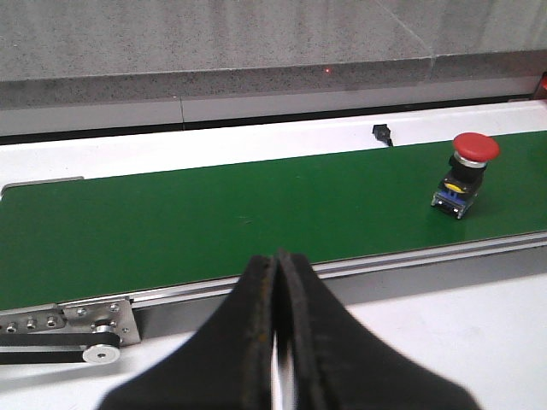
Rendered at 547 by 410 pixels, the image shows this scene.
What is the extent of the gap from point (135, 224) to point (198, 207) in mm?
60

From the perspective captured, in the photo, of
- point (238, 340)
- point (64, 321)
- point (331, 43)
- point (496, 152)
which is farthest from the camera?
point (331, 43)

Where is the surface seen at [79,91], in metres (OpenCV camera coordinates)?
(-0.256, -0.124, 0.554)

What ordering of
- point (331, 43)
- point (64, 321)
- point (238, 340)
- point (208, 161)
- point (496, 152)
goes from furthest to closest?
point (331, 43) → point (208, 161) → point (496, 152) → point (64, 321) → point (238, 340)

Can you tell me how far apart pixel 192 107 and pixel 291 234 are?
0.309 meters

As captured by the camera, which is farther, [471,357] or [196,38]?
[196,38]

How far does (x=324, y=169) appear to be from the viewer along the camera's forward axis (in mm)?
456

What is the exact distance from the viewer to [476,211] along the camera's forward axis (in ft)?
1.342

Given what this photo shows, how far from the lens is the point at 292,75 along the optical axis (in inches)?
23.37

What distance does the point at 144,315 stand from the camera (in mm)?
389

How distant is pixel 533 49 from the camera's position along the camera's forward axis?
0.641 m

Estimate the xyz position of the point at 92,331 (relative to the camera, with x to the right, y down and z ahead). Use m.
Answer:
(-0.146, 0.117, 0.340)

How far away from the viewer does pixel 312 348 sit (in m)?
0.070

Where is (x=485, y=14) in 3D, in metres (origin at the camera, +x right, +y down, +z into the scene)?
(0.374, -0.304, 0.750)

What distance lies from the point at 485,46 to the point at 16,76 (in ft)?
2.168

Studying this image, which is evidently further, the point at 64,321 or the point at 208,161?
the point at 208,161

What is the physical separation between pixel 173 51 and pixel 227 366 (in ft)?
1.960

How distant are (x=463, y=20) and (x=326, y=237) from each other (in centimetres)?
55.6

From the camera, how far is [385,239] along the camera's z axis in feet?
1.250

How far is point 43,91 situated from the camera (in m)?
0.546

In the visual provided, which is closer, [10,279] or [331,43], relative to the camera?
[10,279]

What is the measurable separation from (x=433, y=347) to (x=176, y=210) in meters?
0.268

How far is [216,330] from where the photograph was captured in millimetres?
77
